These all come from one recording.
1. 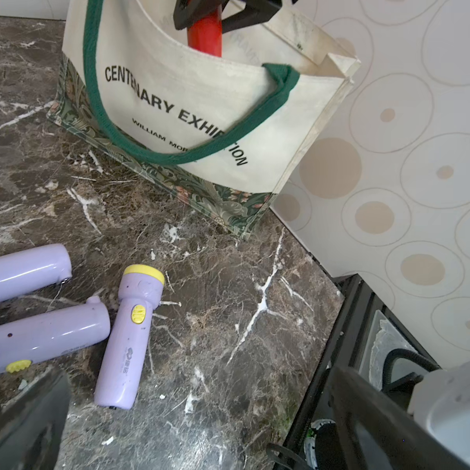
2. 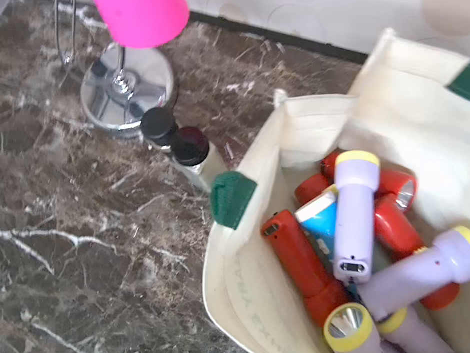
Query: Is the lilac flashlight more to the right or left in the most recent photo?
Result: right
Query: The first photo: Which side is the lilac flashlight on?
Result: left
